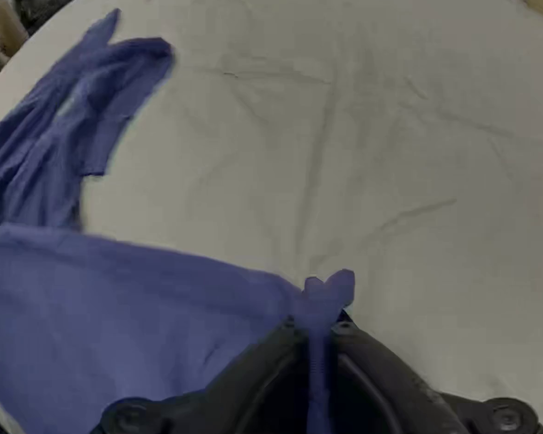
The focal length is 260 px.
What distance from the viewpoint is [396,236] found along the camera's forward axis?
0.492 ft

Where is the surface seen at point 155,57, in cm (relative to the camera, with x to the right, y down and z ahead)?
(-11.7, -14.5, 20.5)

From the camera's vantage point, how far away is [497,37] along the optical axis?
238 millimetres

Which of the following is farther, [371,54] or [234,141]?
[371,54]

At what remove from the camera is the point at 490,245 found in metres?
0.137

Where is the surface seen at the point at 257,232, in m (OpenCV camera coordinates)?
(-0.009, 0.009, 0.162)

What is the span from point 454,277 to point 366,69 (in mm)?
199

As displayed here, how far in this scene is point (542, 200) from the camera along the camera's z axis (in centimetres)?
14.0

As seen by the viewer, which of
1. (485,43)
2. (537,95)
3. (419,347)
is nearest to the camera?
(419,347)

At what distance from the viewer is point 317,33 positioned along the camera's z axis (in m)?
0.241

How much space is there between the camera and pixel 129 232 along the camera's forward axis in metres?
0.173

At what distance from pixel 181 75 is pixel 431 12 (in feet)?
1.220

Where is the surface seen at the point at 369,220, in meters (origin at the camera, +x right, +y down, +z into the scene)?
(0.061, 0.003, 0.156)

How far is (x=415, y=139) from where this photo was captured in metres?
0.175

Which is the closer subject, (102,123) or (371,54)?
(102,123)

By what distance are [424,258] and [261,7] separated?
358 millimetres

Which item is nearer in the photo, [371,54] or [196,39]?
[371,54]

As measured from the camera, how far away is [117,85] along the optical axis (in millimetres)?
195

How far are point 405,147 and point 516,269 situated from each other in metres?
0.126

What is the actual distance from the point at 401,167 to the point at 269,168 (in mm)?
94

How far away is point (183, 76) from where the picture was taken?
22.9cm

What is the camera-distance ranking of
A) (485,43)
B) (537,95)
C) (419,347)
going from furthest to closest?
1. (485,43)
2. (537,95)
3. (419,347)

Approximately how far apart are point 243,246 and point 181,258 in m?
0.041
